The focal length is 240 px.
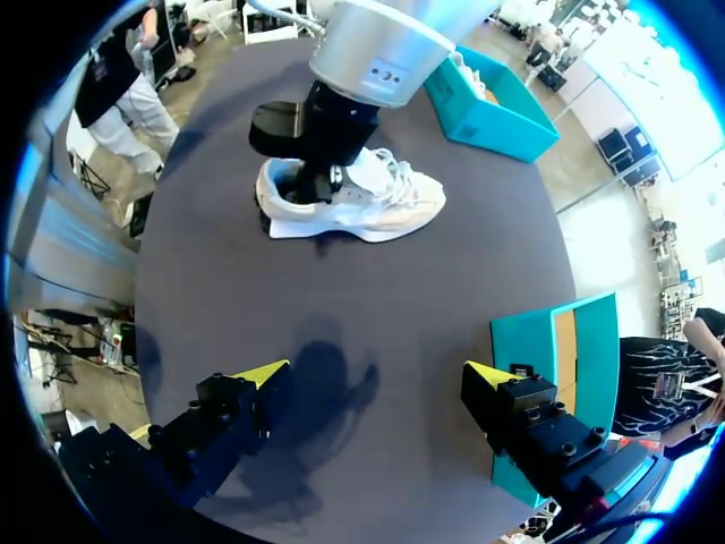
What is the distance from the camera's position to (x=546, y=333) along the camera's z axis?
0.870 ft

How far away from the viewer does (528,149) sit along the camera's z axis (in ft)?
1.556

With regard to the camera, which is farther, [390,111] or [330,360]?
[390,111]

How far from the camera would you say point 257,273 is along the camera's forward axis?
1.063 ft

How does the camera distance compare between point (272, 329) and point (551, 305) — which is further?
point (551, 305)

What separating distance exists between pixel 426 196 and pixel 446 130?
0.874 ft

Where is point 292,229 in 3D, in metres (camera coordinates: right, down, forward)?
(-0.126, -0.073, 0.331)

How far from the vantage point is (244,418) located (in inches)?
2.15

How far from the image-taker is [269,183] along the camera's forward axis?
248 mm

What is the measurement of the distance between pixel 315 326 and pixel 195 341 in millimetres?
200

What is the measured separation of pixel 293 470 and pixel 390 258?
15.02 inches

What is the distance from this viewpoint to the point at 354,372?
32.6cm

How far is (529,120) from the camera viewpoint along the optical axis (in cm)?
37.5

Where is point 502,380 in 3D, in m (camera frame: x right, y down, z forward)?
(0.049, 0.040, 0.080)

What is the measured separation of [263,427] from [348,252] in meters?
0.310

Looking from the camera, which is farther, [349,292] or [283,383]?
[349,292]

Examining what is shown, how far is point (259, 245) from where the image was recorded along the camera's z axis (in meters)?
0.333
